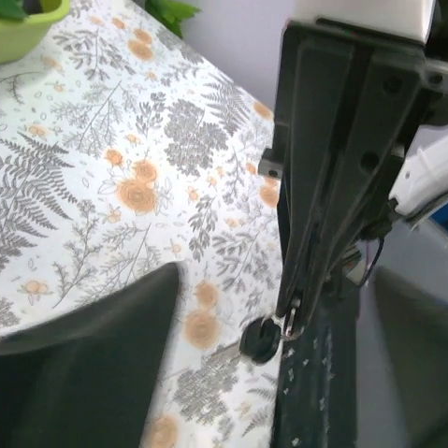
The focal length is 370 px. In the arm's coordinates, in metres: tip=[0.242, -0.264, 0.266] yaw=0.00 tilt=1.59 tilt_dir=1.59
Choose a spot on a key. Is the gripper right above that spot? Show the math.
Key: pixel (260, 339)
Spot straight below the gripper: (94, 407)
Offset right in the picture: about 0.028 m
Offset up in the picture: about -0.004 m
Picture right, in the arm's axes = (cos(yaw), sin(yaw)) = (cos(0.00), sin(0.00)) = (1.000, 0.000)
Picture up, in the arm's axes = (-sin(yaw), cos(yaw)) = (0.000, 1.000)
Move = offset right * picture right + offset up * picture up = 0.028 * (1.000, 0.000) + (-0.004) * (0.000, 1.000) = (0.028, -0.004) m
New position = tip + move = (0.242, -0.264) + (0.028, -0.004) = (0.270, -0.268) m
Distance to move = sqrt(0.028^2 + (-0.004)^2) = 0.028 m
Lined up (within 0.02 m)? 0.028 >= 0.02, so no
